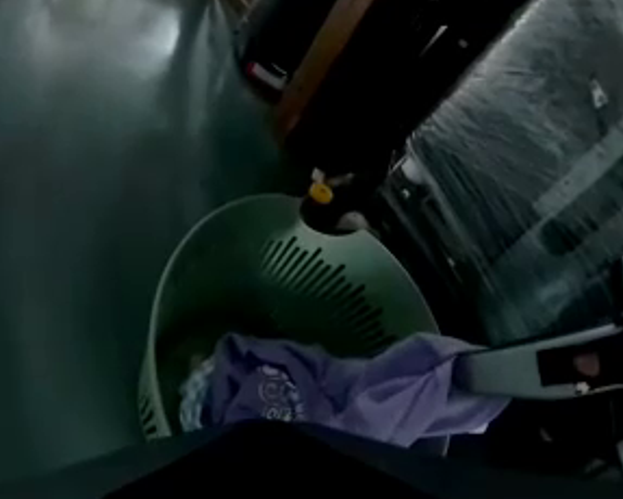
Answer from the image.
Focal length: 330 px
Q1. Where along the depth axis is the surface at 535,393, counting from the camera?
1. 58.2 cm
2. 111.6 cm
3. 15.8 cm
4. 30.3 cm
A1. 3

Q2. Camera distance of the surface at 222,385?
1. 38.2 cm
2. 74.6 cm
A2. 1

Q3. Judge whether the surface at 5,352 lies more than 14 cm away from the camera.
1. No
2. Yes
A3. 2

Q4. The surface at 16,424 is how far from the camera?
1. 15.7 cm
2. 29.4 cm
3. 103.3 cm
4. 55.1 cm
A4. 2

